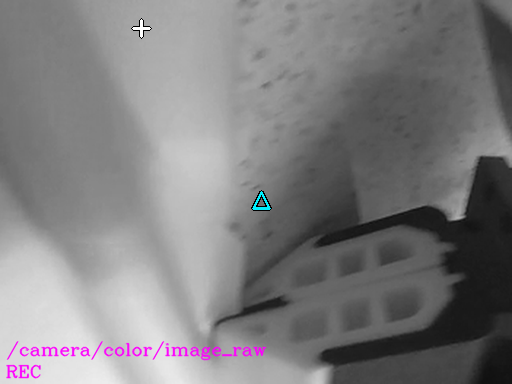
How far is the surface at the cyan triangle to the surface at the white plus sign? 5.8 centimeters.
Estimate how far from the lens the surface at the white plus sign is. 11.9 centimeters.
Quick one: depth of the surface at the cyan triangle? 15.8 centimeters.
